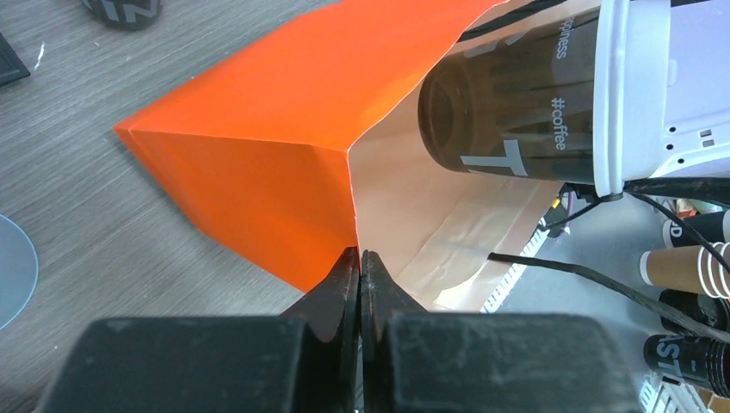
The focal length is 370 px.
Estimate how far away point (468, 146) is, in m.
0.20
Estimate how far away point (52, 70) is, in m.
0.30
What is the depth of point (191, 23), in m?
0.36
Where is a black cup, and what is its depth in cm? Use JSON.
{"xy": [690, 359], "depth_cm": 58.6}
